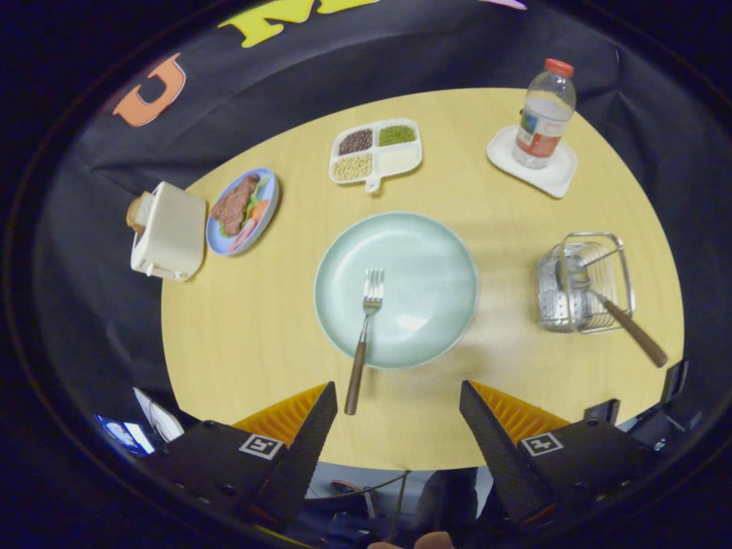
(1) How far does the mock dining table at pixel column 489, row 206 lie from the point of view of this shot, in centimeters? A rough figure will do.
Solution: Maybe 29 cm.
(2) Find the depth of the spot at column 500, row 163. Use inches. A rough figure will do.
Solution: The spot at column 500, row 163 sits about 12 in away.
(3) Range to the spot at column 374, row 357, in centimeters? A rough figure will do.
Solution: Roughly 28 cm.
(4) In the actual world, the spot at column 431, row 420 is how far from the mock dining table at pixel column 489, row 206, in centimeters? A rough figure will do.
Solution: Straight line: 33 cm.
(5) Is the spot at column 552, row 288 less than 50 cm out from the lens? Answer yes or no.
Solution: Yes.
